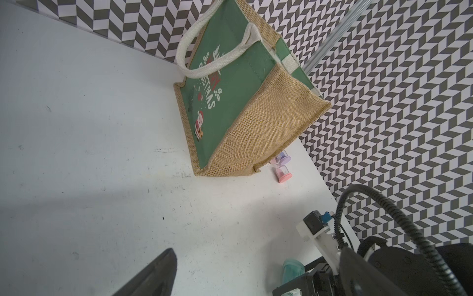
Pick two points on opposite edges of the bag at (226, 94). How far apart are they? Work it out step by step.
Physical size ~ 31.2 cm
Edge pixels: (185, 132), (284, 43)
Size in the image = sqrt((284 - 185)**2 + (132 - 43)**2) = 133 px
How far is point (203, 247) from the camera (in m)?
0.26
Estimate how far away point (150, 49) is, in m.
0.43
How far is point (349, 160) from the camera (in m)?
0.67
